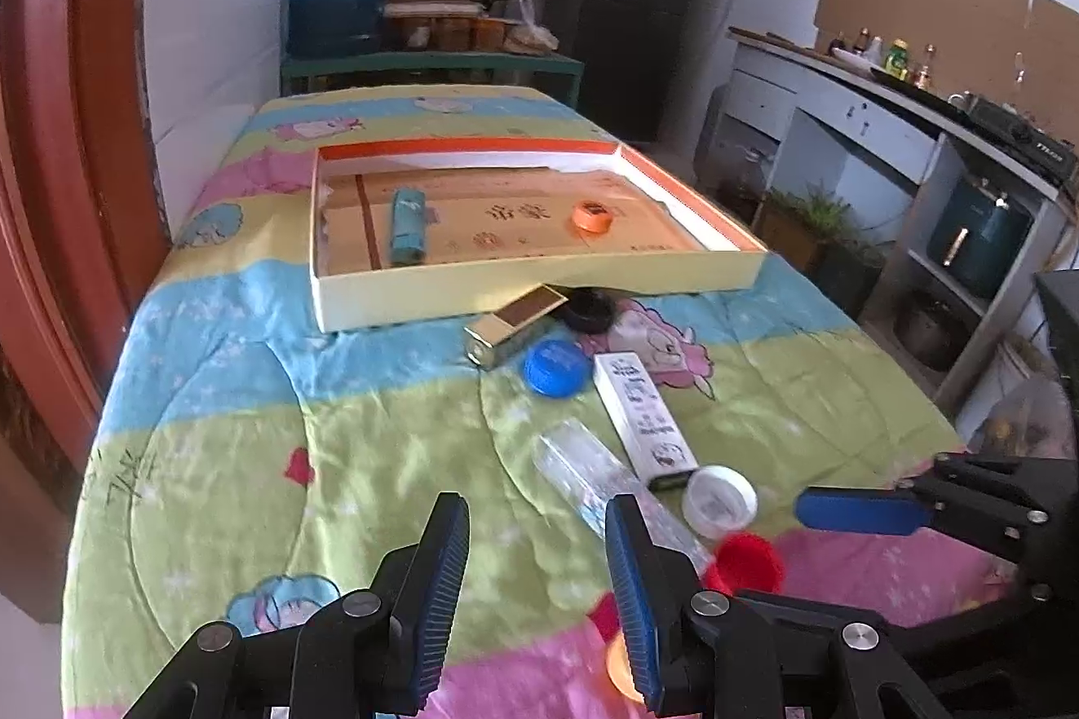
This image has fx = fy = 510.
* **width across the blue cap located at 556,368:** 31 mm
* **camera range to the blue cap located at 556,368:** 233 mm
* **closer to camera (the small orange cap located at 592,217 vs the white box located at 661,456):** the white box
